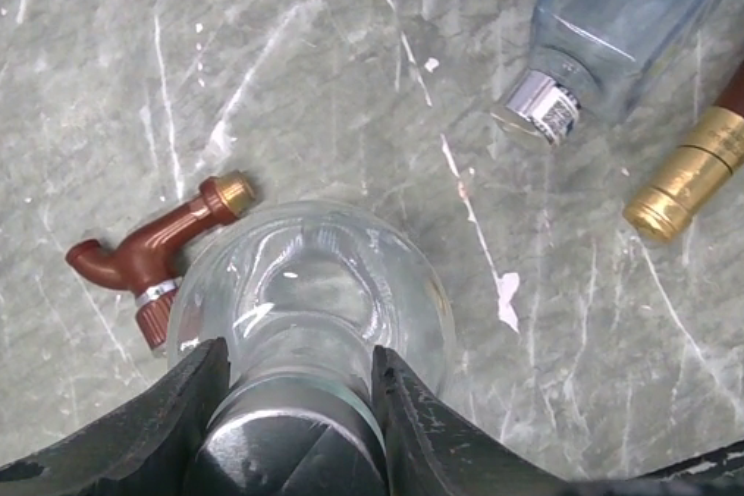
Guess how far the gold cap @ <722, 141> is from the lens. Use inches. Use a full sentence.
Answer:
Relative to the camera, the gold cap @ <722, 141> sits at a depth of 11.3 in.
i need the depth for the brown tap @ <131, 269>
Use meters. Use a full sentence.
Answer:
The estimated depth of the brown tap @ <131, 269> from the camera is 0.335 m.
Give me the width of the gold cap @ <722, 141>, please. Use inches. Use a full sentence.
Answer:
A grasp on the gold cap @ <722, 141> requires a jaw opening of about 1.0 in.
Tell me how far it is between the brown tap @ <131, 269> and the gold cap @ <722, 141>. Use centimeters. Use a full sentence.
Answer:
A string stretched from the brown tap @ <131, 269> to the gold cap @ <722, 141> would measure 29.4 cm.
